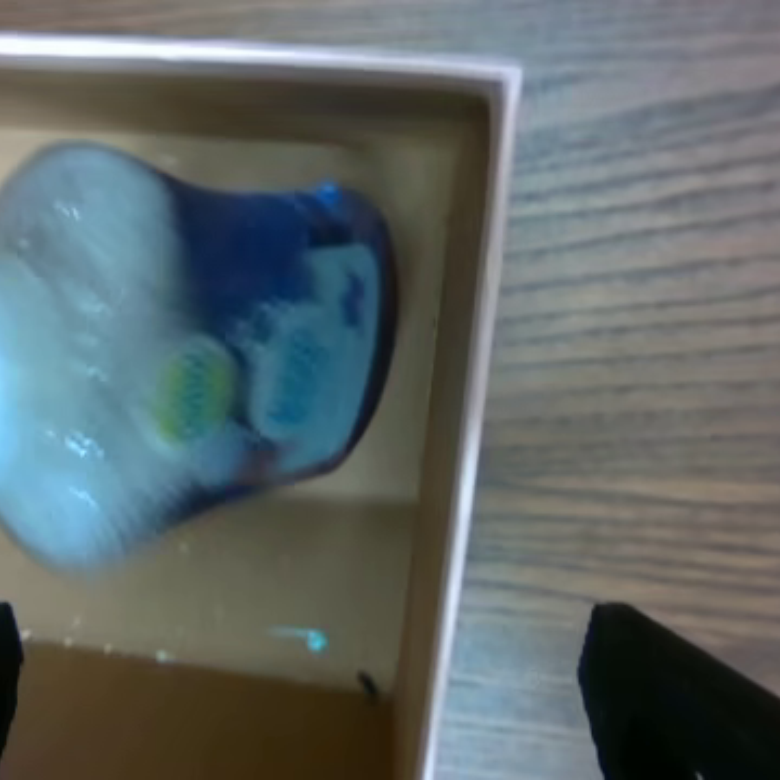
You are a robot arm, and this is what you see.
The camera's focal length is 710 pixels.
Q: How far should you strafe to line up with the container seen at column 239, row 657?
A: Left by 1.8 centimetres.
Q: How far in front of the tool tip does the container seen at column 239, row 657 sit along the gripper's pointing direction, ignoring sideways offset?
A: 11.5 centimetres.
Q: What vertical offset, in the gripper frame, lies between the container seen at column 239, row 657 and the gripper's approach axis?
A: Down by 12.0 centimetres.
